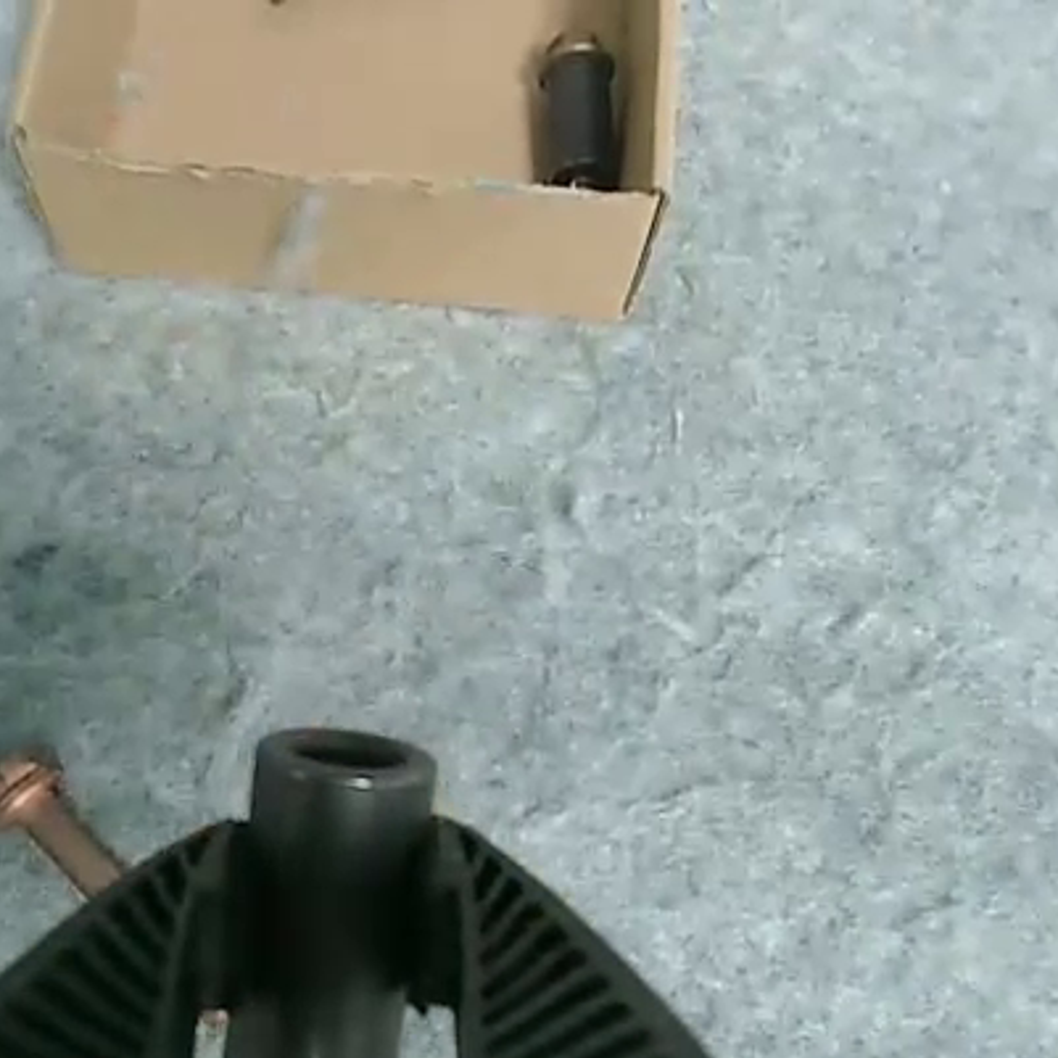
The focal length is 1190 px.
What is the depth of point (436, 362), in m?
0.308
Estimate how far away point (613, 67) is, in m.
0.317
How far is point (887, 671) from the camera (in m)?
0.281
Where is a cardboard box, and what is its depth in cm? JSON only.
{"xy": [331, 146], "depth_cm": 32.7}
